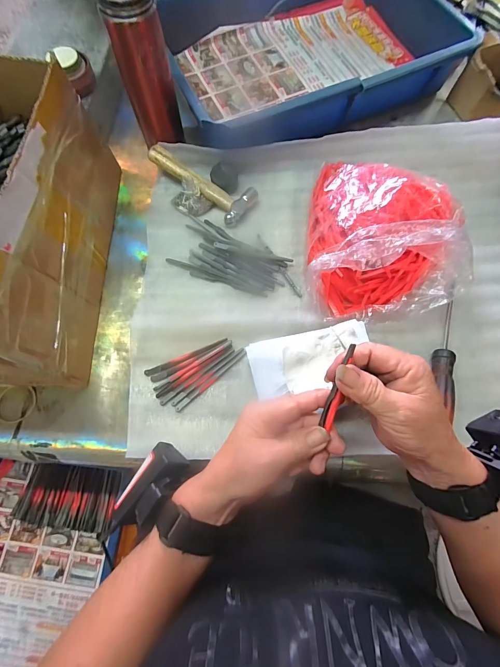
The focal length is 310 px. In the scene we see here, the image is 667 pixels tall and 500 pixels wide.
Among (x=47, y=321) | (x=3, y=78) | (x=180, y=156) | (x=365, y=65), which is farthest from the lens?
(x=365, y=65)

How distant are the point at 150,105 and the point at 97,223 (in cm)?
17.0

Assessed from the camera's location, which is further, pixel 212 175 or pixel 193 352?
pixel 212 175

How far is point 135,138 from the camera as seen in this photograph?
1.545 ft

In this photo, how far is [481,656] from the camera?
0.177 metres

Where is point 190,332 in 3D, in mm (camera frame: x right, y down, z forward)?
(-72, -2, 375)

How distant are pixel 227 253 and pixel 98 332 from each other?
0.188 metres

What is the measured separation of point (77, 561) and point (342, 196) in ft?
2.367

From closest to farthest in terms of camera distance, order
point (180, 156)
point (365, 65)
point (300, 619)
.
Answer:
point (300, 619) → point (180, 156) → point (365, 65)

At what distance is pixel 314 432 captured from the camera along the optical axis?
24.1 centimetres

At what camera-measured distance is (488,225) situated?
0.434 meters

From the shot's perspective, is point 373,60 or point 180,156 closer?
point 180,156

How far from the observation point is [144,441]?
1.094 feet

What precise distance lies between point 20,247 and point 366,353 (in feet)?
1.007

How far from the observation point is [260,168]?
1.463 ft

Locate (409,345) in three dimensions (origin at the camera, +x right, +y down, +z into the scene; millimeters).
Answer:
(194, 15, 373)

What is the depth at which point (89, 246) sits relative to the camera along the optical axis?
0.362 m

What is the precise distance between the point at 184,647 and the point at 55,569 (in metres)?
0.497

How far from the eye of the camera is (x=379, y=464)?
0.347m

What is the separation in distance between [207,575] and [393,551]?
0.632ft

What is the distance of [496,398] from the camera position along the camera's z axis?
36.0 centimetres

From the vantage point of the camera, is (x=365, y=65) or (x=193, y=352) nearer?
(x=193, y=352)

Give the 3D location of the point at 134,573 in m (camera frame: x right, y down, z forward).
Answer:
(-0.088, 0.183, 0.234)
